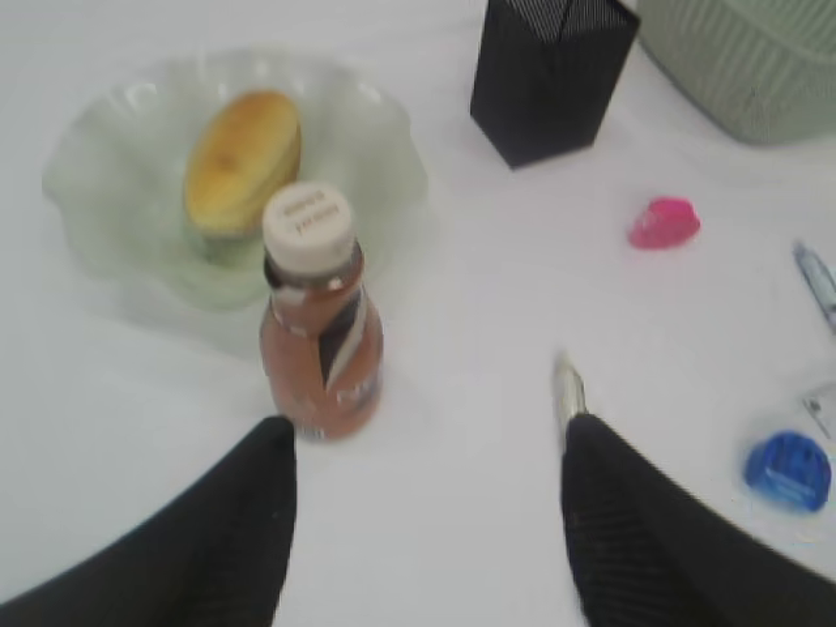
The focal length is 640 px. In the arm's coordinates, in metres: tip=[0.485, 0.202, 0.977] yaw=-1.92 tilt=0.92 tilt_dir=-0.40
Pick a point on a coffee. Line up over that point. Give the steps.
Coffee: at (319, 315)
Where the gripper would land: (387, 602)
Error right in the picture ≈ -0.035 m
Error up in the picture ≈ 0.086 m
Picture right, in the arm's axes = (cos(yaw), sin(yaw)) = (cos(-1.92), sin(-1.92)) = (-0.342, -0.940)
Picture up, in the arm's axes = (-sin(yaw), cos(yaw)) = (0.940, -0.342)
Move = error right × picture right + error up × picture up = -0.035 × (-0.342, -0.940) + 0.086 × (0.940, -0.342) = (0.093, 0.003) m
New position = tip + move = (0.485, 0.202) + (0.093, 0.003) = (0.578, 0.205) m
Distance to move = √(0.093² + 0.003²) = 0.093 m
Already lined up (within 0.02 m)? 0.093 ≥ 0.02, so no
